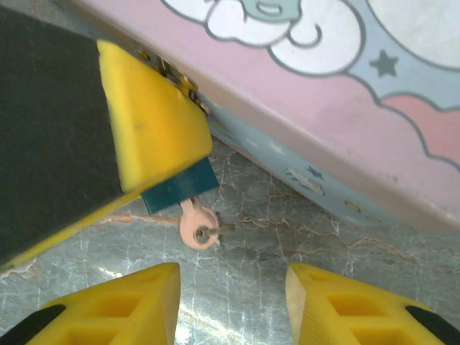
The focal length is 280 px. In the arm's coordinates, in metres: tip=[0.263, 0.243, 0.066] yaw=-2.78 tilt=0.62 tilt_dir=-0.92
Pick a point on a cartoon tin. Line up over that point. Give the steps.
Cartoon tin: at (323, 122)
Where the gripper would land: (254, 252)
Error right in the image: about 0.026 m
Error up in the image: about 0.040 m
Image right, in the arm's axes = (cos(yaw), sin(yaw)) = (cos(-2.78), sin(-2.78)) = (-0.935, -0.354)
Image up, in the arm's axes = (-sin(yaw), cos(yaw)) = (0.354, -0.935)
Move = error right * image right + error up * image up = 0.026 * (-0.935, -0.354) + 0.040 * (0.354, -0.935) = (-0.010, -0.047) m
Target = tip + move = (0.263, 0.243) + (-0.010, -0.047) = (0.253, 0.196) m
Distance to move = sqrt((-0.010)^2 + (-0.047)^2) = 0.048 m
Lined up to begin with (within 0.02 m)? 0.048 >= 0.02, so no
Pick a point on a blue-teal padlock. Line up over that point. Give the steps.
Blue-teal padlock: at (180, 188)
Where the gripper would land: (254, 252)
Error right in the image: about -0.015 m
Error up in the image: about 0.028 m
Image right, in the arm's axes = (cos(yaw), sin(yaw)) = (cos(-2.78), sin(-2.78)) = (-0.935, -0.354)
Image up, in the arm's axes = (-sin(yaw), cos(yaw)) = (0.354, -0.935)
Move = error right * image right + error up * image up = -0.015 * (-0.935, -0.354) + 0.028 * (0.354, -0.935) = (0.024, -0.021) m
Target = tip + move = (0.263, 0.243) + (0.024, -0.021) = (0.287, 0.222) m
Distance to move = sqrt(0.024^2 + (-0.021)^2) = 0.032 m
Lined up to begin with (within 0.02 m)? 0.032 >= 0.02, so no
